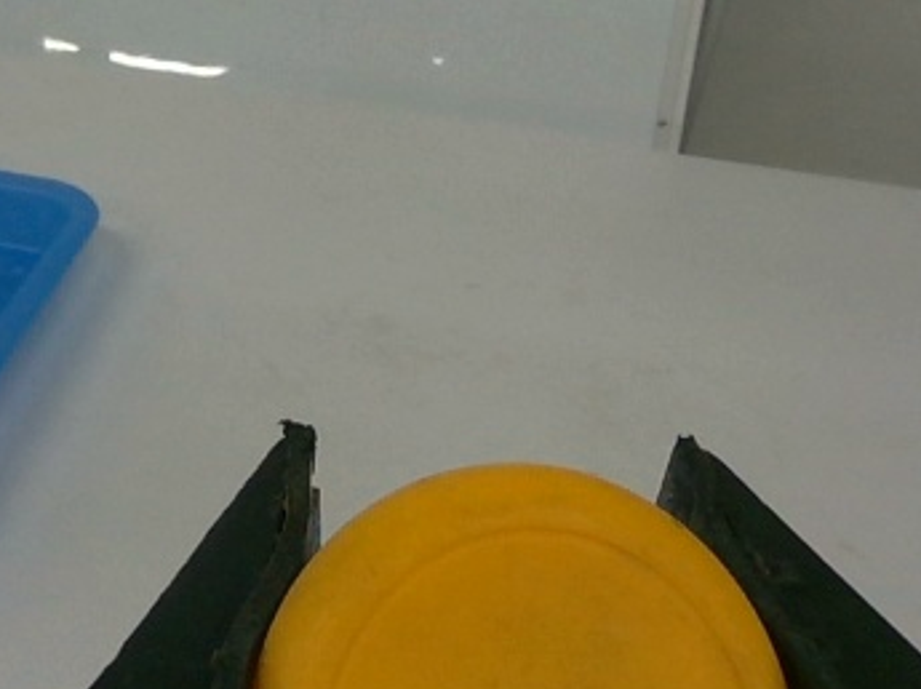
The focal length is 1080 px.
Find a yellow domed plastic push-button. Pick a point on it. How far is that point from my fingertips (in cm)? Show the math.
Where the fingertips would meet: pixel (491, 483), depth ≈ 10.1 cm
Yellow domed plastic push-button: pixel (513, 663), depth ≈ 7.0 cm
Ahead = object depth - fingertip depth = 7.0 - 10.1 = -3.1 cm
Right of the fingertips ≈ -0.1 cm
Down from the fingertips ≈ 0.5 cm
Straight-line distance = √(ahead² + right² + down²) = √((-3.1)² + (-0.1)² + 0.5²) = 3.1 cm
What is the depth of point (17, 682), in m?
0.33
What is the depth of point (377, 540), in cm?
7.6
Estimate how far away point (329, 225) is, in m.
0.59
